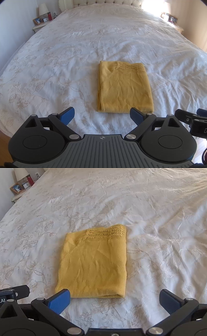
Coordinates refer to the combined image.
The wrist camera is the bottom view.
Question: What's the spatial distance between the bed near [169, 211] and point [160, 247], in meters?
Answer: Approximately 0.188 meters.

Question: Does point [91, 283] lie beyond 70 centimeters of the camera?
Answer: No.

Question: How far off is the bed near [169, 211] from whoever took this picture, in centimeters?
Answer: Approximately 45.1 centimeters.

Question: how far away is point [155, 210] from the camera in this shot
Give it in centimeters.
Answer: Approximately 47.9 centimeters.

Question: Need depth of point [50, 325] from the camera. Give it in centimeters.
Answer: Approximately 5.7 centimeters.

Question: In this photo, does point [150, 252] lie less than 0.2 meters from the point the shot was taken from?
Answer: No.

